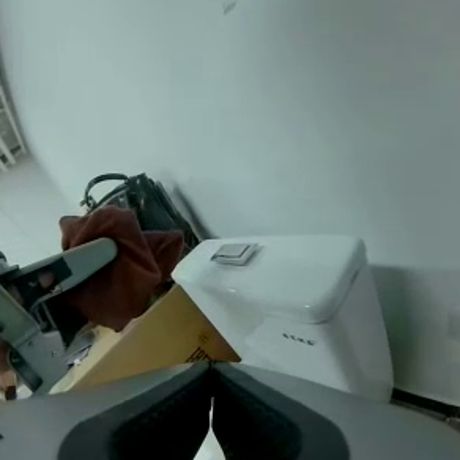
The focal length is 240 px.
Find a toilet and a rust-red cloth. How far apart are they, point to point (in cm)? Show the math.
Toilet: pixel (296, 307), depth ≈ 22.5 cm
Rust-red cloth: pixel (117, 293), depth ≈ 23.4 cm
Difference across the image ≈ 18.3 cm
Depth difference = 23.4 - 22.5 = 0.9 cm
Total distance = √(difference across the image² + depth difference²) = √(18.3² + 0.9²) = 18.3 cm
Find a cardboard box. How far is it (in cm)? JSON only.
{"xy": [174, 333], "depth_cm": 61.3}
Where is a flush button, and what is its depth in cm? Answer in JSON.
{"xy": [237, 254], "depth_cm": 35.0}
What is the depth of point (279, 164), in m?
0.388
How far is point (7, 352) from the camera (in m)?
0.153
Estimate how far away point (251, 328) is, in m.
0.357
